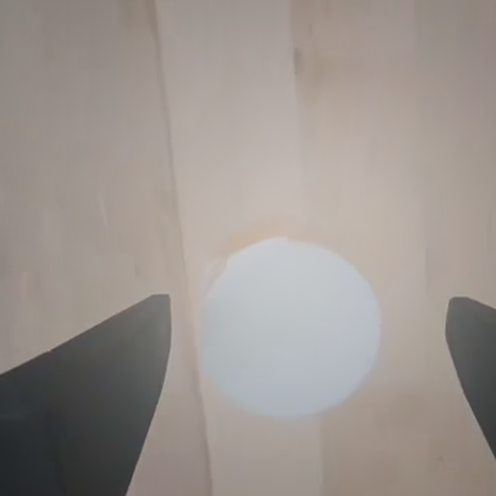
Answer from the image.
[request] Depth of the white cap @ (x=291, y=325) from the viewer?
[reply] 117 mm
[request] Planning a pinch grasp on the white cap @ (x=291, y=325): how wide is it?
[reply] 48 mm
